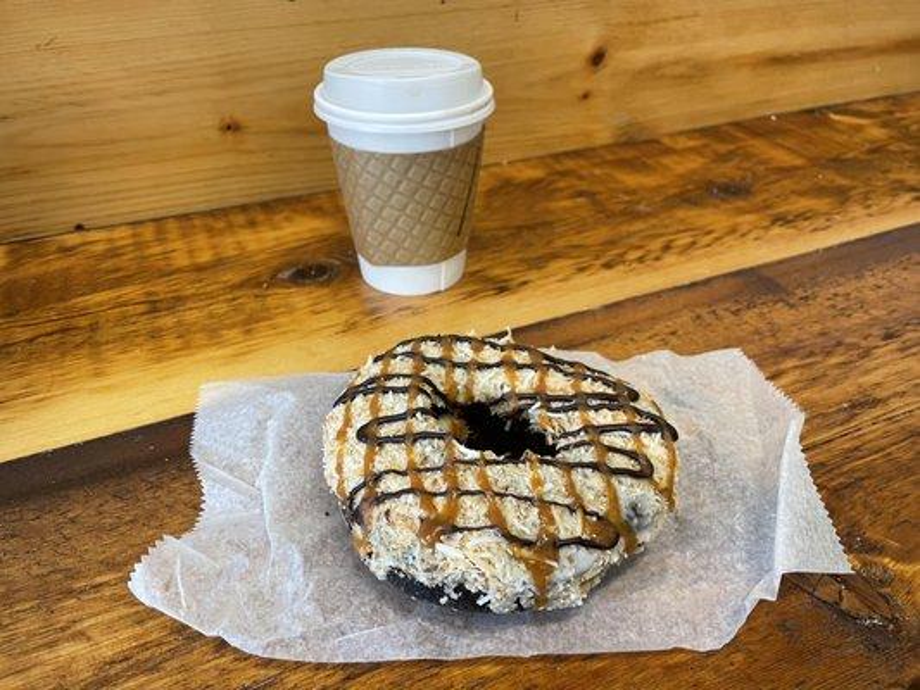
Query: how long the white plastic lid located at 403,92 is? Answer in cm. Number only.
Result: 7.7
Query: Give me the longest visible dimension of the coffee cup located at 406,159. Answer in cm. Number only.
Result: 11.1
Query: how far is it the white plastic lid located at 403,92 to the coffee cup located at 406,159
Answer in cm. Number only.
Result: 3.4
